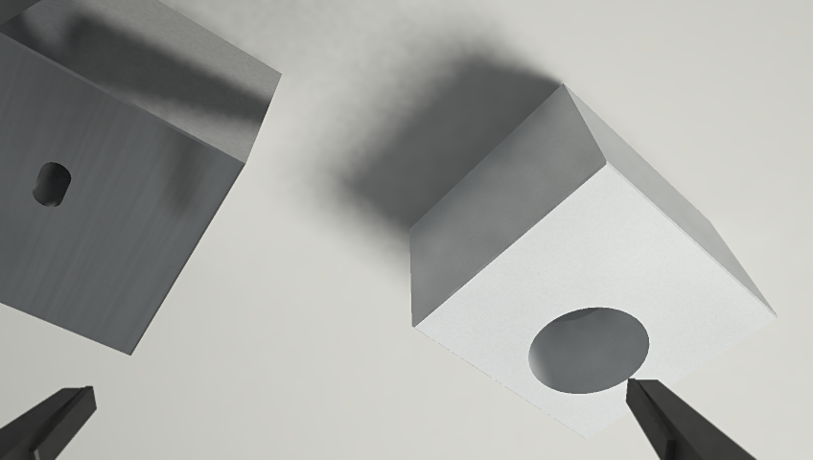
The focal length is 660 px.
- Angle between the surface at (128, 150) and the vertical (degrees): 90
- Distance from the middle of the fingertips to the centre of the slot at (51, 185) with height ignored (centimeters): 7.0
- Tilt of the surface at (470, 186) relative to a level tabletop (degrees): 90
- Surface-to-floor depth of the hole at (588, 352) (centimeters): 3.0
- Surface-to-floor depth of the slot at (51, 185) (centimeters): 1.2
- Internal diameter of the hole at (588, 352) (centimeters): 3.2
